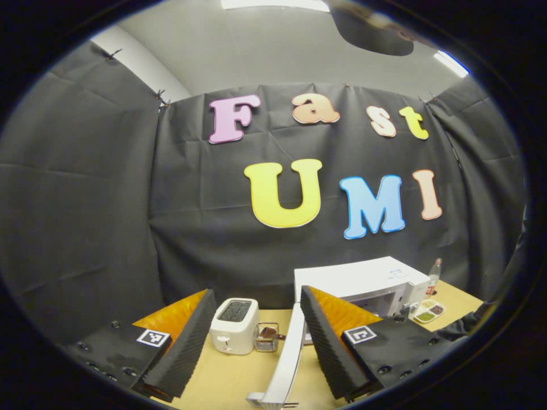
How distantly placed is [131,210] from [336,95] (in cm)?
129.4

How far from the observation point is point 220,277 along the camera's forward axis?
0.736 meters

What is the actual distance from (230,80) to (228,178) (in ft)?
6.784

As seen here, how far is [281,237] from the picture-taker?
2.500 ft

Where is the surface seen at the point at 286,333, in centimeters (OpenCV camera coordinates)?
(6.7, 55.7, 53.5)

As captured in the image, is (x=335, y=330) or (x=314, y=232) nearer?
(x=335, y=330)

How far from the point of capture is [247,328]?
0.415 metres

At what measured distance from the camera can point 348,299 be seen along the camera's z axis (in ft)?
1.314

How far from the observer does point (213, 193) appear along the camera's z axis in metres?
0.789

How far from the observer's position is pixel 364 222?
0.783 m

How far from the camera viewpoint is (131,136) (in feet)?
2.126

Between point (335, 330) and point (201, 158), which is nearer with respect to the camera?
point (335, 330)

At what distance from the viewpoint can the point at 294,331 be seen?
299 mm

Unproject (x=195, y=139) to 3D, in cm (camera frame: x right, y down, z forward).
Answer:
(-40.5, -40.4, 85.1)

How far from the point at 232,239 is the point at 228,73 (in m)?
2.304

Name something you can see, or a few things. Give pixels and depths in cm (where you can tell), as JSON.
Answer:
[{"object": "white toaster", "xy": [234, 325], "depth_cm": 41.3}, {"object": "small wire holder", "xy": [266, 337]}, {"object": "bottle", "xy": [435, 274]}, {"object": "pale ceiling", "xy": [265, 51]}, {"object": "microwave door", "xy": [288, 356]}]

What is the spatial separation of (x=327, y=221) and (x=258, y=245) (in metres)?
0.323
